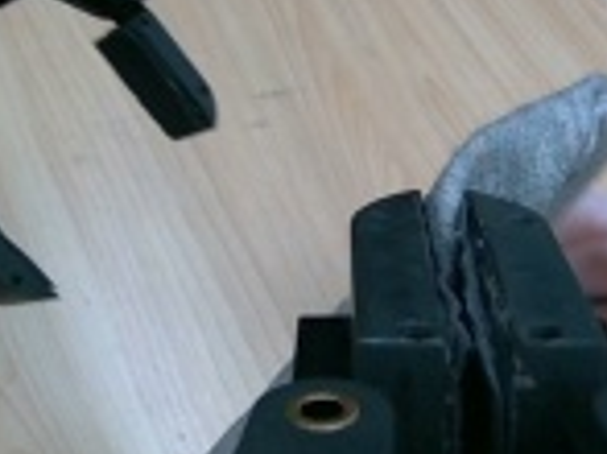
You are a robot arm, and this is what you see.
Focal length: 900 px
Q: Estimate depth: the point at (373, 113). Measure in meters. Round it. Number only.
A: 0.53
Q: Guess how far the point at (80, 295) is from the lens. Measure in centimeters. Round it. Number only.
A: 43
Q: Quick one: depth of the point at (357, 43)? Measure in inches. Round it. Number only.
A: 22
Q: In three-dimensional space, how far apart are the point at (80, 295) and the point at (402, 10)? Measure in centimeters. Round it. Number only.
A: 29
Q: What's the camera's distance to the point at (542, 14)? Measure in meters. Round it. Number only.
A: 0.61
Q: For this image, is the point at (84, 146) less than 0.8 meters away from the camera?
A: Yep.
